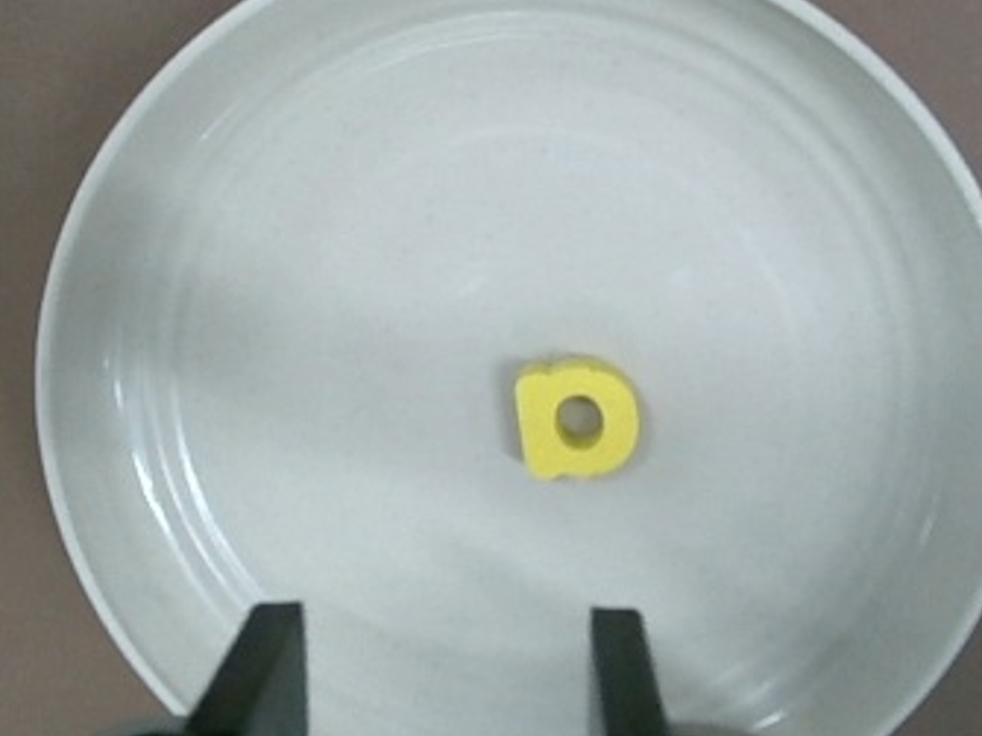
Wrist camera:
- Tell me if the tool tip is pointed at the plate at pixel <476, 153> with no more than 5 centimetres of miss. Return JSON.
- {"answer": false}
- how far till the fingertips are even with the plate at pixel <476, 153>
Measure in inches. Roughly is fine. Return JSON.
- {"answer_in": 3}
